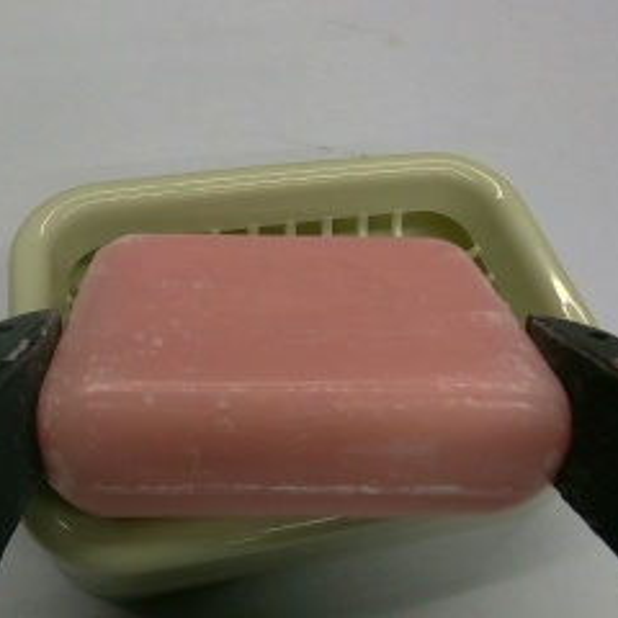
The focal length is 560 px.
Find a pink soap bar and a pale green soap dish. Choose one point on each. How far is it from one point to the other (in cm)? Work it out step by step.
Pink soap bar: at (297, 377), depth ~ 7.0 cm
Pale green soap dish: at (421, 194), depth ~ 14.3 cm
Gap across the image ~ 5.5 cm
Depth gap = 14.3 - 7.0 = 7.3 cm
Total distance = sqrt(gap across the image**2 + depth gap**2) = sqrt(5.5**2 + 7.3**2) = 9.1 cm
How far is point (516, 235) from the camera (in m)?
0.131
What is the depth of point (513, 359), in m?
0.074
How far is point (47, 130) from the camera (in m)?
0.182
